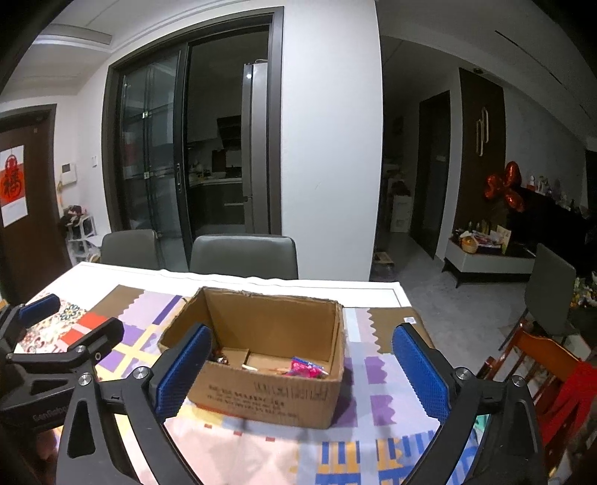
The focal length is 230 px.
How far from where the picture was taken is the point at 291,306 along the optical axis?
348 mm

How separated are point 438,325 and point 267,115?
184.3cm

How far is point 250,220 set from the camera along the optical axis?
1690 millimetres

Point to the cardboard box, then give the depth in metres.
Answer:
(261, 396), 0.237 metres

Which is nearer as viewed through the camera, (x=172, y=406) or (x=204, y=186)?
(x=172, y=406)

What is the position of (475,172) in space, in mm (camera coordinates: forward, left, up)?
(1737, -1761, 862)

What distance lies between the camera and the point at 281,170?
127.1 centimetres

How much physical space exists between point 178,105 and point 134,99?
1.746ft

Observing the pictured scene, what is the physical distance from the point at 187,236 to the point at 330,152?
46.39 inches

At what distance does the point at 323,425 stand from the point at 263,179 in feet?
4.58

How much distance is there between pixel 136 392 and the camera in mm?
52

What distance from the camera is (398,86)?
8.251 feet

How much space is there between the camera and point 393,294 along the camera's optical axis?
2.017 feet

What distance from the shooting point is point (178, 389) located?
0.07 m

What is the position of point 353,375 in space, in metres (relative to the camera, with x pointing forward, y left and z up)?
(0.371, -0.092, -0.216)

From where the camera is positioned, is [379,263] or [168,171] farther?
[379,263]

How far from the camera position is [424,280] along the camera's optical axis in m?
2.08

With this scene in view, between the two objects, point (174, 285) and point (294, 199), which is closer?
point (174, 285)
